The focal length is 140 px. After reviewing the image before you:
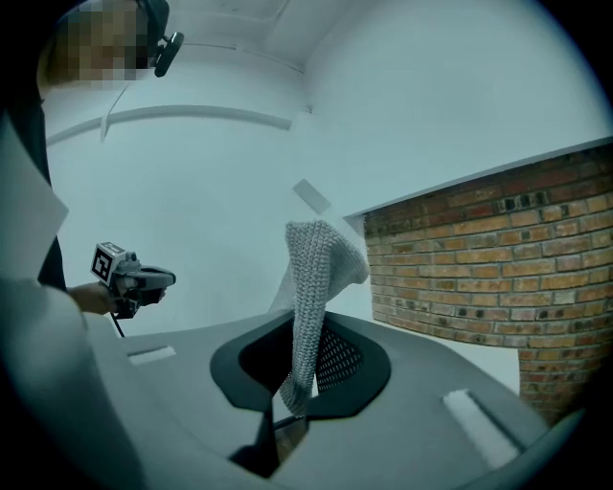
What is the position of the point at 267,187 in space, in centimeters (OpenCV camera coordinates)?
(-22.7, -30.7, 76.5)

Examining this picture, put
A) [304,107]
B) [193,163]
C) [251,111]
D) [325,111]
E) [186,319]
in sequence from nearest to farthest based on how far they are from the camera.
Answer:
[186,319] < [193,163] < [251,111] < [325,111] < [304,107]

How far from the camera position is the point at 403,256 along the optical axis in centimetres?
64.3

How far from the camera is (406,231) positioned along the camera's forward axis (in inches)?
24.53

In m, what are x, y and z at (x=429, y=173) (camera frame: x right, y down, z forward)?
(0.424, -0.239, 0.390)

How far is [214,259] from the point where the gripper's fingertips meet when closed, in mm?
668

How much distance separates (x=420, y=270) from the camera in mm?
571

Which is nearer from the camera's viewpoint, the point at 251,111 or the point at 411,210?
the point at 411,210

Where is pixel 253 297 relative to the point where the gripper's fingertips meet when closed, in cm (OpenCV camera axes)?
(-27.0, 22.6, 57.2)

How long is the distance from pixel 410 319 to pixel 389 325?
141 mm

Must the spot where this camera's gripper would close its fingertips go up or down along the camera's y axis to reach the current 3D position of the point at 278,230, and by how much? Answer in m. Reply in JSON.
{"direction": "up", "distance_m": 0.117}

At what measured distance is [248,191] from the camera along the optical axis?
71.3cm

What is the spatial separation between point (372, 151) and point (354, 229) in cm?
43.3

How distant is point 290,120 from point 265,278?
101.5 centimetres

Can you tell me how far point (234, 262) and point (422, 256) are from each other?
2.912ft

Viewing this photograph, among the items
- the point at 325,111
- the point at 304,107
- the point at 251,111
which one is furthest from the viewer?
the point at 304,107

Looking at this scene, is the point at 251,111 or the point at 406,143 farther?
the point at 251,111

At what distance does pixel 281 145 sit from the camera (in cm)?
82.7

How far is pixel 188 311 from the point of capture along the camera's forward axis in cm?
52.4

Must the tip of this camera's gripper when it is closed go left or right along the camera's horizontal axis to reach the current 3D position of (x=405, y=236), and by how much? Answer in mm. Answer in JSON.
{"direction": "right", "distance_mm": 482}

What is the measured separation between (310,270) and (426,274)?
72.8cm

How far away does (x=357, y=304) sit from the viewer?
2.588 feet

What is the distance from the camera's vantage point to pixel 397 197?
1.683 feet

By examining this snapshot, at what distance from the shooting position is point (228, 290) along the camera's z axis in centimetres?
62.7

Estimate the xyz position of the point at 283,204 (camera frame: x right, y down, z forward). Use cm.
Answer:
(-13.8, -21.5, 80.3)

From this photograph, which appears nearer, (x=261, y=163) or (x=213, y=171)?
(x=213, y=171)

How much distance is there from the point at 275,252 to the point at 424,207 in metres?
0.757
